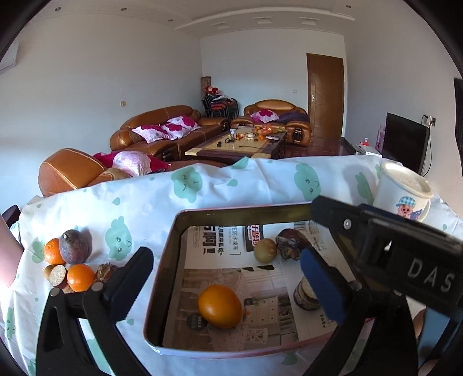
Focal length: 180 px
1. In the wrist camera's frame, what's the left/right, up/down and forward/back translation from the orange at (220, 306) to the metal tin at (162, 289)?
Left by 5cm, then up by 0cm, then forward by 1cm
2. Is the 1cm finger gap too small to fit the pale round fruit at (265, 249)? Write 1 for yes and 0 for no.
1
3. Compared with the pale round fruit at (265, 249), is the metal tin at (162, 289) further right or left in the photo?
Left
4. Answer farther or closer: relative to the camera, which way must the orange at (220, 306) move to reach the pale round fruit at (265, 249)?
Farther
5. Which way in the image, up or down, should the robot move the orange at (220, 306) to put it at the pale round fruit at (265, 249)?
Up
